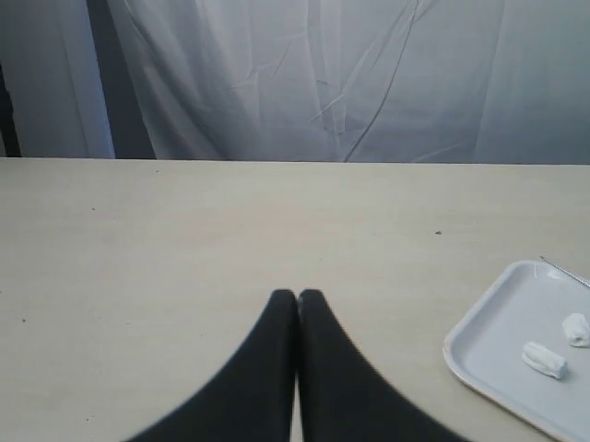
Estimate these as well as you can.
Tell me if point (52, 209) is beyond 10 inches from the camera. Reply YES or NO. YES
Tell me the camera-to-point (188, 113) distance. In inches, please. 35.4 inches
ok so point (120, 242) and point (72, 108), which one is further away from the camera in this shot Point (72, 108)
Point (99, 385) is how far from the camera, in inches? 13.2 inches
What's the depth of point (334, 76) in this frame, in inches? 31.4 inches
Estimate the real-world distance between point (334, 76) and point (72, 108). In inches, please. 23.4 inches
